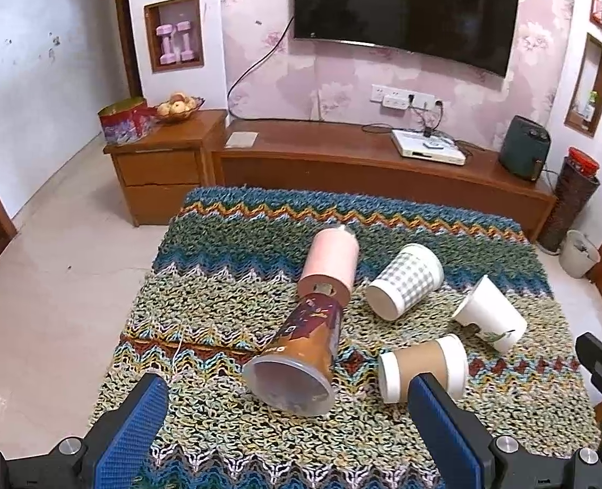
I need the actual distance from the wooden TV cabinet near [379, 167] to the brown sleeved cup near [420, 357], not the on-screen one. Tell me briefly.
Approximately 1188 mm.
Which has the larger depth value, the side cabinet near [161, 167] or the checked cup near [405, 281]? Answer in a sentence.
The side cabinet is more distant.
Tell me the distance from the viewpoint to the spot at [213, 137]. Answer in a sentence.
I'd say 1381 mm.
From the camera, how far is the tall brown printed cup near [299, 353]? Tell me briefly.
276 mm from the camera.
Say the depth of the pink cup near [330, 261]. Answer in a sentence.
It's roughly 386 mm from the lens.
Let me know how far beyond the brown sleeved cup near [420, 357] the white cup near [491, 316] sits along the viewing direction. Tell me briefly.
46 mm behind.
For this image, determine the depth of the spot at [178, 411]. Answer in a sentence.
The spot at [178, 411] sits about 300 mm away.
